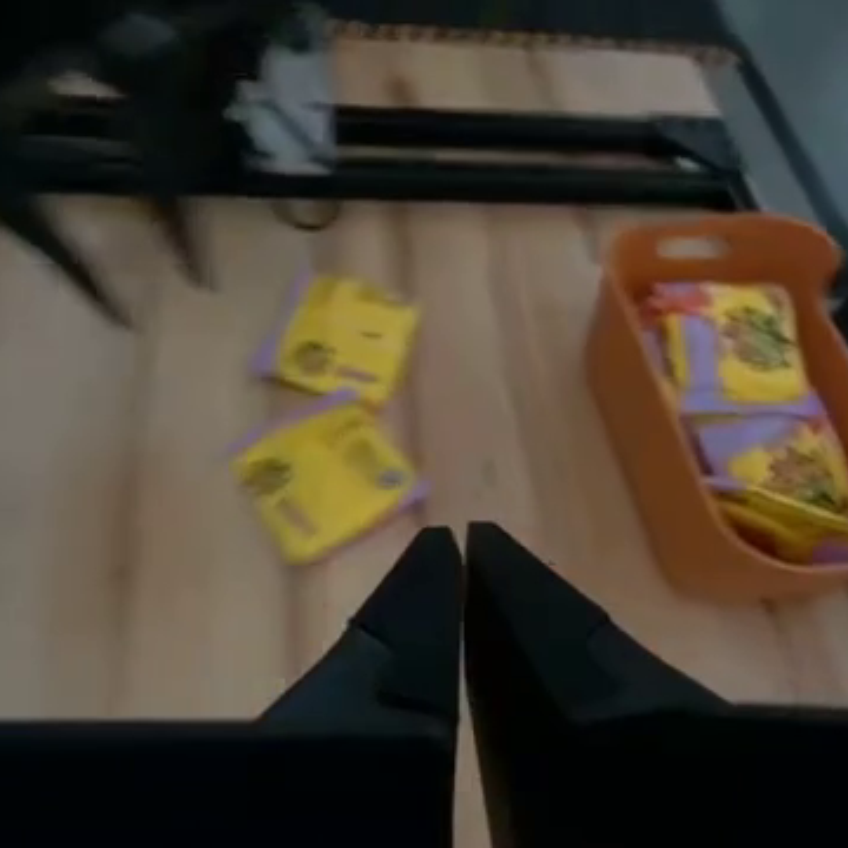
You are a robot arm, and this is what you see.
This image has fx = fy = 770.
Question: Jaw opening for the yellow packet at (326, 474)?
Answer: 3.0in

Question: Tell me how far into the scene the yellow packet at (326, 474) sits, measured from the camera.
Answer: 15.3in

